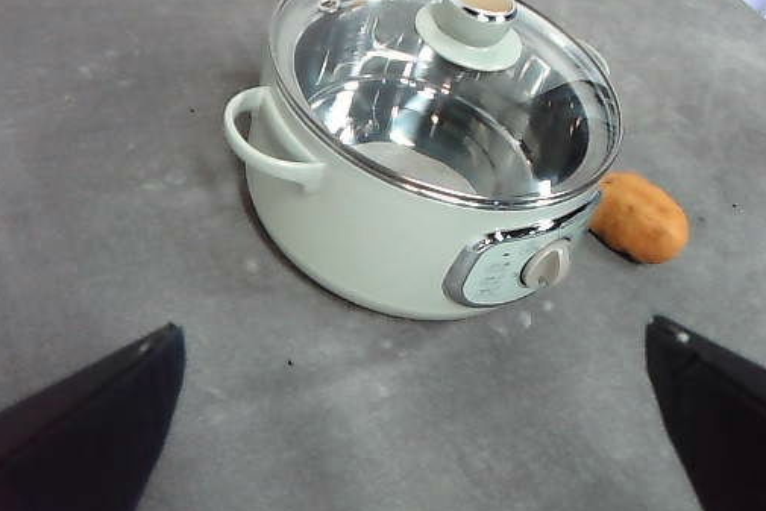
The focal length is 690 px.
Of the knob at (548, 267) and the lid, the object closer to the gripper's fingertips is the knob.
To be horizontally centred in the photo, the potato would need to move left.
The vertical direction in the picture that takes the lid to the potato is down.
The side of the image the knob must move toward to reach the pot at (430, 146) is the left.
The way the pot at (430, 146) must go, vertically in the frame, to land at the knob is down.
